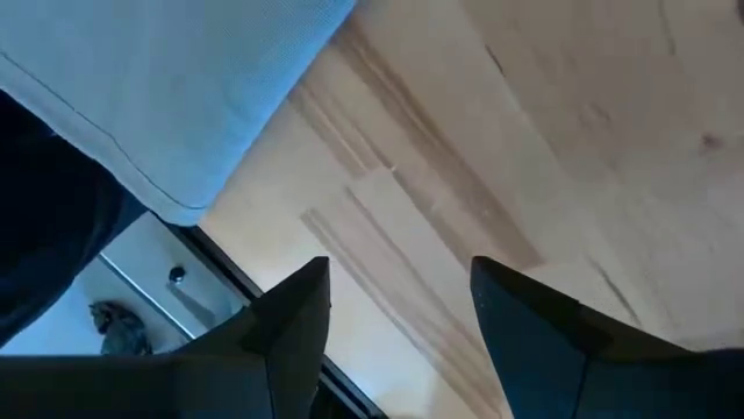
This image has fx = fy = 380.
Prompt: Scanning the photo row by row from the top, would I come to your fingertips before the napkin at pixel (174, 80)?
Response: No.

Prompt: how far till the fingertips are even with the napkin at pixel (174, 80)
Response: 3.8 cm ahead.

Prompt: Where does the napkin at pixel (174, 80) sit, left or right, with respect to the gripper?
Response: From what I can see, left.

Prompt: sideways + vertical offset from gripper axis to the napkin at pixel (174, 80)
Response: Move 7.7 cm to the left and 5.2 cm up.

